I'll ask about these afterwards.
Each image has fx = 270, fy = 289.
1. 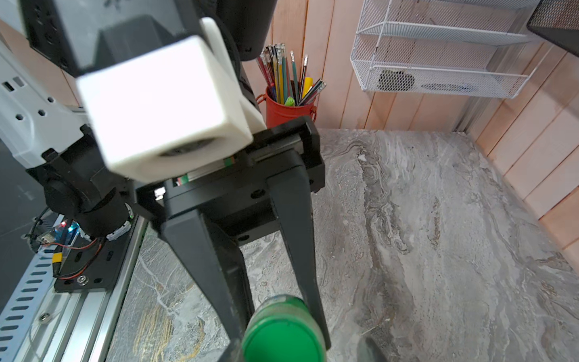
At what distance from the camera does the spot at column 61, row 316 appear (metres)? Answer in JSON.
{"result_m": 0.342}
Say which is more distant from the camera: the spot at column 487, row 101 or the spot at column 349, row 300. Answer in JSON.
{"result": "spot at column 487, row 101"}
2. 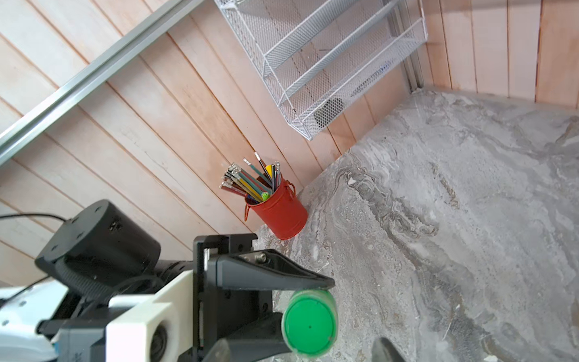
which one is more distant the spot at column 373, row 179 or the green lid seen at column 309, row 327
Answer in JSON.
{"result": "spot at column 373, row 179"}
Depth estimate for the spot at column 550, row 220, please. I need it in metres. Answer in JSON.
{"result_m": 0.346}
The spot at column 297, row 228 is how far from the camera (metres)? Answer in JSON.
{"result_m": 0.595}
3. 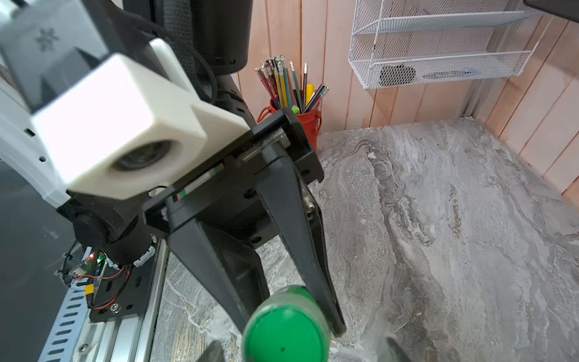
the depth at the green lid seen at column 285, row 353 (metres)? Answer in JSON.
{"result_m": 0.091}
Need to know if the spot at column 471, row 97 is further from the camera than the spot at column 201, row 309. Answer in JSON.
{"result": true}
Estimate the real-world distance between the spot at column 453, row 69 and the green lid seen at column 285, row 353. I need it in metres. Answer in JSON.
{"result_m": 0.611}
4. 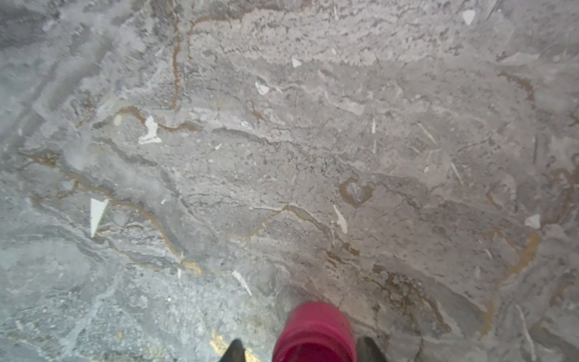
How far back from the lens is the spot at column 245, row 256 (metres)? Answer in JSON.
{"result_m": 0.127}
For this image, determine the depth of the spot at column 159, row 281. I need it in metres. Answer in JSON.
{"result_m": 0.134}
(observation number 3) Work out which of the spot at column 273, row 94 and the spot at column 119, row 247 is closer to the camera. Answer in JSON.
{"result": "spot at column 119, row 247"}
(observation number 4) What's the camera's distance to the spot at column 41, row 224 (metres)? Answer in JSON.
{"result_m": 0.149}
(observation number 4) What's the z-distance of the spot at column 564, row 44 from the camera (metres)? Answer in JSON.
{"result_m": 0.109}
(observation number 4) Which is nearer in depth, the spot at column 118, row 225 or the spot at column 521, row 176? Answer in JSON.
{"result": "spot at column 521, row 176"}
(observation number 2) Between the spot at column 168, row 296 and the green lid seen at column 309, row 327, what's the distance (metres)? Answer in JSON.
{"result_m": 0.086}
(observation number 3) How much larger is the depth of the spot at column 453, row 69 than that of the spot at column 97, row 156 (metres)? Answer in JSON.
{"result_m": 0.466}
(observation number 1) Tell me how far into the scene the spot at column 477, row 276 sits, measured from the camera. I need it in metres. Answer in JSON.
{"result_m": 0.405}
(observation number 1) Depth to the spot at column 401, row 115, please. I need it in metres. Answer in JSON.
{"result_m": 0.720}
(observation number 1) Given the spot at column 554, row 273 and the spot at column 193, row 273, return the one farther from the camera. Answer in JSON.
{"result": "spot at column 554, row 273"}
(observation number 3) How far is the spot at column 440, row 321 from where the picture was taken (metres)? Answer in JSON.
{"result_m": 0.338}
